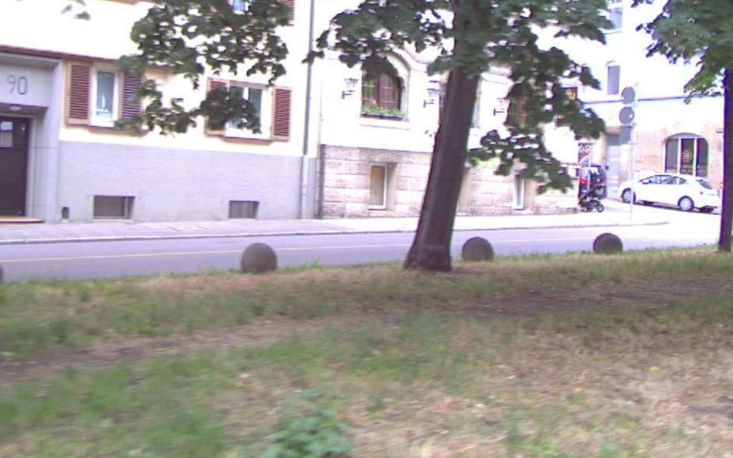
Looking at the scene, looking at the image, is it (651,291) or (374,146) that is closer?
(651,291)

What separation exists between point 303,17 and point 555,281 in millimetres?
13871

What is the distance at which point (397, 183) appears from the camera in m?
23.7

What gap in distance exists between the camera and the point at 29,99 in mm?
16885

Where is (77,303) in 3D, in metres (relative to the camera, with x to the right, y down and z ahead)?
(-2.42, 0.61, 6.34)

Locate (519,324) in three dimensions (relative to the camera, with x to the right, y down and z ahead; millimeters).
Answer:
(1186, 721, 6578)

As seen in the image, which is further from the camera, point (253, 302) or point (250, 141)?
point (250, 141)

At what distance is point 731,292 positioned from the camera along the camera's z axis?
28.2 ft

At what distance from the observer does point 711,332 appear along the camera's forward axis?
22.3 feet

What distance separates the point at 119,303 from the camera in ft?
20.7

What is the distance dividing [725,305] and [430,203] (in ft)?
11.7

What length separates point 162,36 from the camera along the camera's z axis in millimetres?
7916

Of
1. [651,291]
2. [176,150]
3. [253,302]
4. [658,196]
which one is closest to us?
[253,302]

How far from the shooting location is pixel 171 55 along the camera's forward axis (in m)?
7.42

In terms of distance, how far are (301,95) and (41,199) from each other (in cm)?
760

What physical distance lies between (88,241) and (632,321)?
9.85 metres

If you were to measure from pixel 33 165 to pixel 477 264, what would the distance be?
37.8ft

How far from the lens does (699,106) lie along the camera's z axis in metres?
38.3

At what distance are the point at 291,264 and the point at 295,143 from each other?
37.4ft

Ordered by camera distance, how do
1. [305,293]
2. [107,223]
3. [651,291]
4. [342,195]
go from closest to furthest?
[305,293] → [651,291] → [107,223] → [342,195]

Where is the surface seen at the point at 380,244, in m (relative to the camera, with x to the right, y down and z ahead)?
(0.22, 0.27, 15.05)

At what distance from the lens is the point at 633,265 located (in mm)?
10845

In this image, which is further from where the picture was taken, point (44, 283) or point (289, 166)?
point (289, 166)
